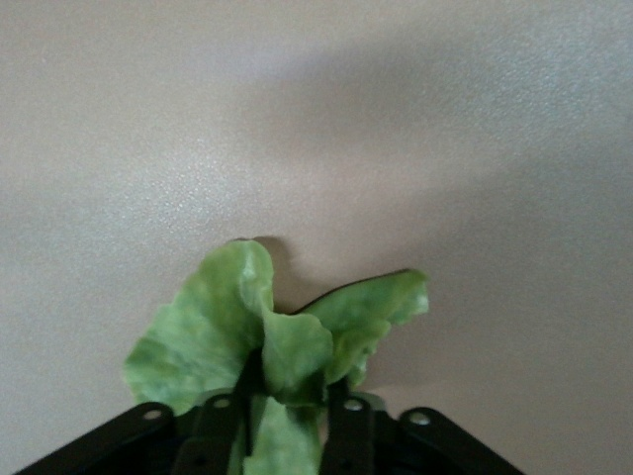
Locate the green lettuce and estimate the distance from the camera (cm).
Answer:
(266, 341), 13.1 cm

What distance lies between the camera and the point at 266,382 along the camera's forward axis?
0.136 metres

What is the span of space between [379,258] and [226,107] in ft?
0.257

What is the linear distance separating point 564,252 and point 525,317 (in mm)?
28

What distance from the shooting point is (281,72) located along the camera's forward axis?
0.434 feet

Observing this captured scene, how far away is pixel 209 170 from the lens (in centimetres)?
14.1

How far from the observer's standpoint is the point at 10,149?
142 mm

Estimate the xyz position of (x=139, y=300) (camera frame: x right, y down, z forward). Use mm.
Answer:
(-72, 24, 154)

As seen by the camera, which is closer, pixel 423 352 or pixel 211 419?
pixel 211 419

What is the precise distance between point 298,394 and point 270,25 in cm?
12.6

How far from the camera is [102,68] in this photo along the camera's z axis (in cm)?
13.5

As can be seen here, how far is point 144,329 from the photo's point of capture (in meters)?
0.156

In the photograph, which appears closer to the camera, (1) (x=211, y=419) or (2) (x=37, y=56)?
(1) (x=211, y=419)

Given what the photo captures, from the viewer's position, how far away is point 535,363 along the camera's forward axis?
153 millimetres

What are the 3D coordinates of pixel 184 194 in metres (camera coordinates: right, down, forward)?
(-0.051, -0.018, 0.143)

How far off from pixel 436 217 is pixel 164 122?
105mm

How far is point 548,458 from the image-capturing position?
0.163 meters
